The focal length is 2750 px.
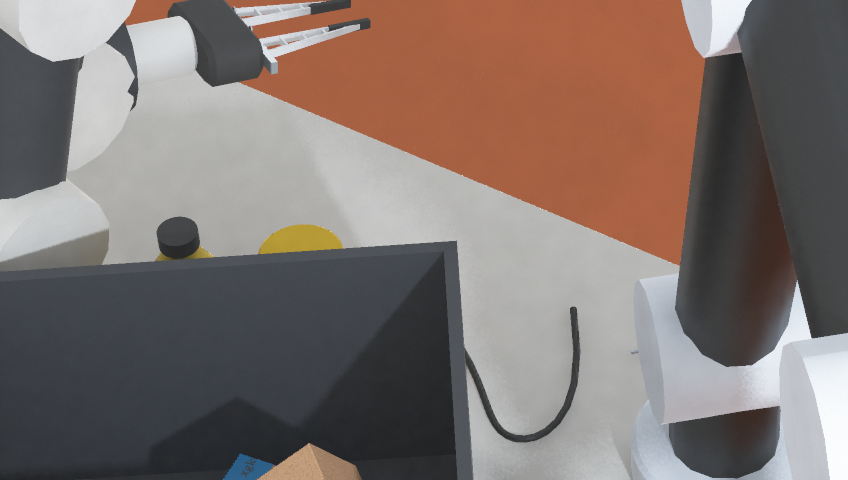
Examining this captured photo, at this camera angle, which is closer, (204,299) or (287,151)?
(204,299)

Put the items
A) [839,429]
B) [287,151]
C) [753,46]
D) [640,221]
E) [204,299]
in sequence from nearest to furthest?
[839,429] → [753,46] → [204,299] → [287,151] → [640,221]

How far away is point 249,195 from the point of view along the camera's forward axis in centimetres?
227.3

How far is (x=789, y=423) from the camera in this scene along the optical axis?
140.9cm

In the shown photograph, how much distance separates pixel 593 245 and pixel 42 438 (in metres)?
0.477

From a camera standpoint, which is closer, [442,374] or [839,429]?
[839,429]

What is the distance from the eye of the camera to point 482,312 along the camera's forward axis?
2.164 m

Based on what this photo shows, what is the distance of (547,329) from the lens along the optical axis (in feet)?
7.044

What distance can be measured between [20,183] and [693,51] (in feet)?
6.360

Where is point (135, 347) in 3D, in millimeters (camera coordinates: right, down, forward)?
(-206, 77, 1962)

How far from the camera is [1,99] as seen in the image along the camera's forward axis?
1.905 meters

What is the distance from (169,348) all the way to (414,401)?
18.7 centimetres

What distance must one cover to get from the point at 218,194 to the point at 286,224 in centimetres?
7.0

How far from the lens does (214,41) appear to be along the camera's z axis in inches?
82.13

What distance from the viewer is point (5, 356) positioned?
1.964m

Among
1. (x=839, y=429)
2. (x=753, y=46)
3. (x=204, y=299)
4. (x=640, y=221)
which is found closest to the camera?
(x=839, y=429)

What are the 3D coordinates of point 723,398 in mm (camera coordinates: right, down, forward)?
(207, 110, 1902)

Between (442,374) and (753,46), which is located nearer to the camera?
(753,46)

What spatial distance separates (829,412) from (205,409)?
2.528ft

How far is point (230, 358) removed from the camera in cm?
197.4

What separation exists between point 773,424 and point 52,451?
53.2 cm

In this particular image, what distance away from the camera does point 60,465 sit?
205.1cm

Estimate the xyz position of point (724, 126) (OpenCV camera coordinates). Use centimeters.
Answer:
(18.1, -6.8, 165.0)
